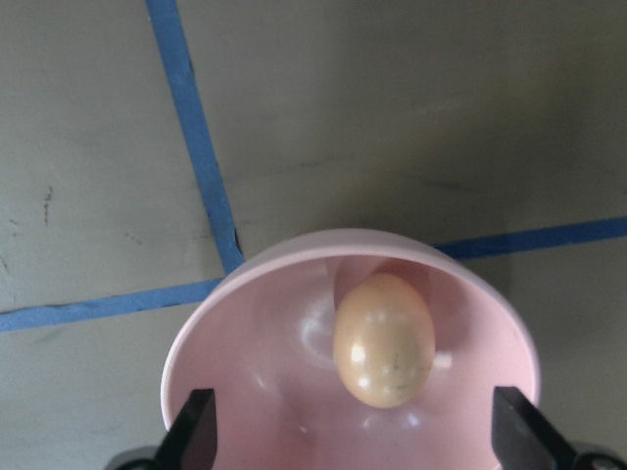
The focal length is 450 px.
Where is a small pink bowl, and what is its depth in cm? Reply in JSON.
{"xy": [256, 343], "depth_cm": 19.9}
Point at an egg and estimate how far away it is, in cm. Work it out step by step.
Position in the image: (384, 333)
Endpoints: (384, 273), (384, 407)
Apparent size = 407 - 273 = 134 px
Physical size ≈ 5.5 cm
Distance = focal length · physical size / apparent size = 450 · 5.5 / 134 = 18.5 cm
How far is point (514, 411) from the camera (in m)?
0.129
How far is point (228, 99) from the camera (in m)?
0.172
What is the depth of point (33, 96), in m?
0.170
